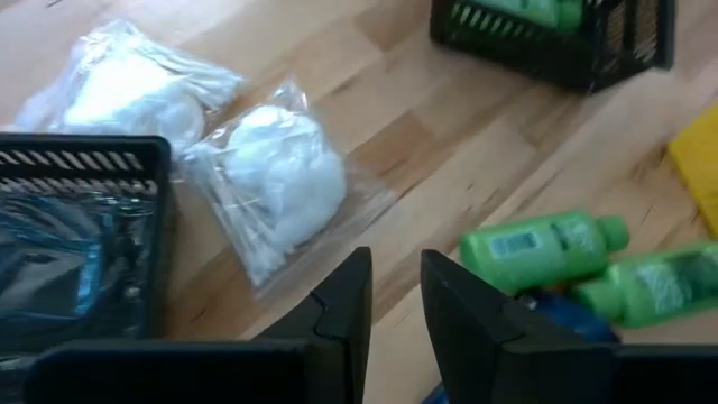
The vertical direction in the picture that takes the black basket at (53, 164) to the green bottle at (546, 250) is down.
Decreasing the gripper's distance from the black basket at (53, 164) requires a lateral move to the left.
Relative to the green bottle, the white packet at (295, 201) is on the left in the image.
